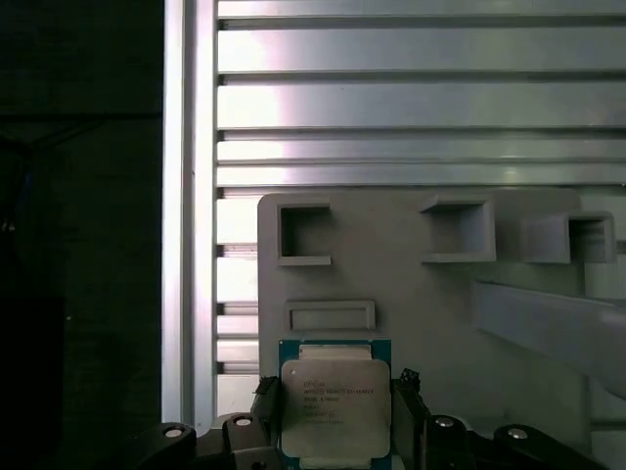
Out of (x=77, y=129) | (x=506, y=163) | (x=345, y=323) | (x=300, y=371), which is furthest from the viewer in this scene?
(x=77, y=129)

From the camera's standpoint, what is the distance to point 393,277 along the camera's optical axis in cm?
25.7

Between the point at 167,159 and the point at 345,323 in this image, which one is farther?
the point at 167,159

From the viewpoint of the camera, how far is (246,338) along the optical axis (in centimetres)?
26.4

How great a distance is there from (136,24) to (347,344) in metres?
1.299

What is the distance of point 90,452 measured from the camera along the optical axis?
1.084m

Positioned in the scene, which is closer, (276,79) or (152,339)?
(276,79)

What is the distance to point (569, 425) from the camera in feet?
0.831

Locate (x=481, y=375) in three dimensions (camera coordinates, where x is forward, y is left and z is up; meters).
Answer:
(0.254, -0.112, -0.089)

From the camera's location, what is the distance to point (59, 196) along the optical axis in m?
1.122

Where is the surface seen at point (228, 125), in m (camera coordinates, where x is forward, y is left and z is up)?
(0.270, 0.058, 0.080)

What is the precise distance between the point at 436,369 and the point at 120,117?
1.085m

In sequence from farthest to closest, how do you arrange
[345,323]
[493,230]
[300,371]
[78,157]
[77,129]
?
[78,157] > [77,129] > [345,323] > [493,230] > [300,371]

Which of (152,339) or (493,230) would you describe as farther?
(152,339)

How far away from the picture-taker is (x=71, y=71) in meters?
1.136

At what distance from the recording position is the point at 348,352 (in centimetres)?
15.6

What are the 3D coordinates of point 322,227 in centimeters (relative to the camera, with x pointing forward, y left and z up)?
(26.0, -0.7, 0.8)

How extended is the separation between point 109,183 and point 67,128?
0.174 meters

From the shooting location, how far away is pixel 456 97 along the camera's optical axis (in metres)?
0.267

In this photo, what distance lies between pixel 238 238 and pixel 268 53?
0.131m

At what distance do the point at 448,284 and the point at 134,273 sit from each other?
1.038 m

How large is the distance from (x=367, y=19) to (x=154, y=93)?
102.0cm

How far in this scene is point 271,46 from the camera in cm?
27.1
